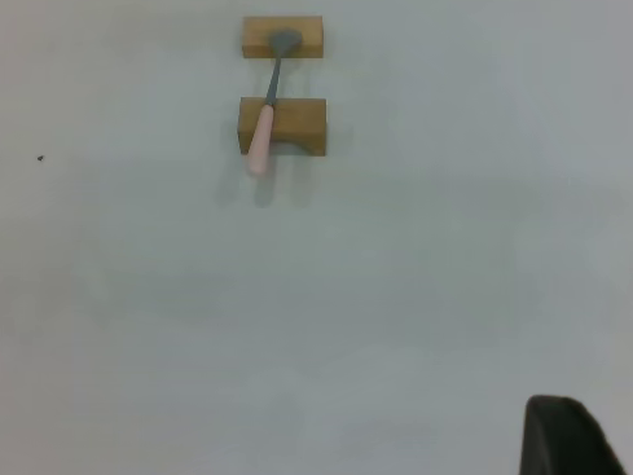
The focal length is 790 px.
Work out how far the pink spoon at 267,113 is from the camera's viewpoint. roughly 54.1cm
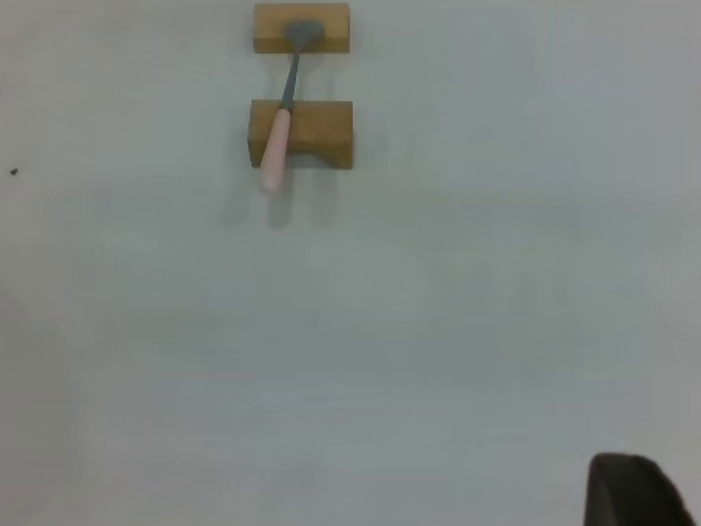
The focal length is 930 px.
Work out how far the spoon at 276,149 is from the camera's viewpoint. roughly 53.2cm
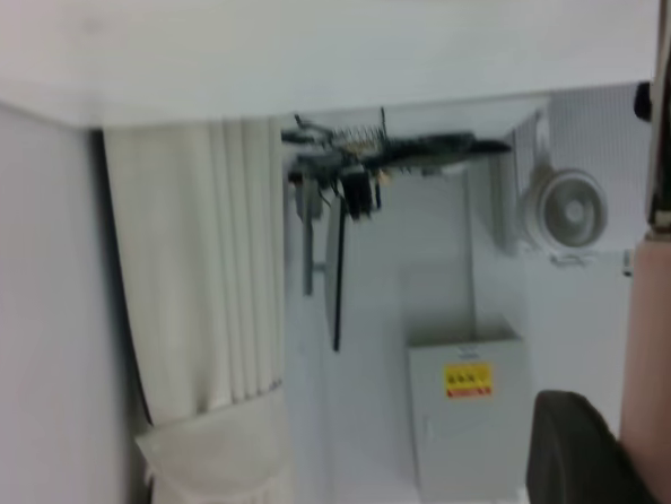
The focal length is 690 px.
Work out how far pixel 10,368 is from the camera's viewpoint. roughly 53.1cm
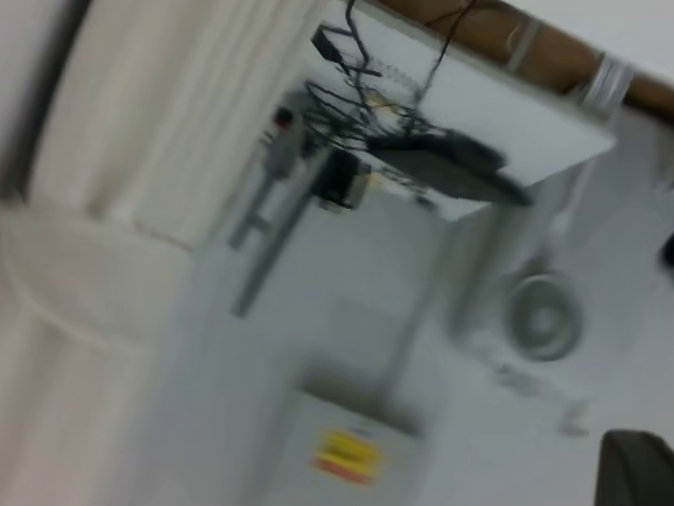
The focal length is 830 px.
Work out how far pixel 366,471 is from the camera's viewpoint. roughly 273.6cm
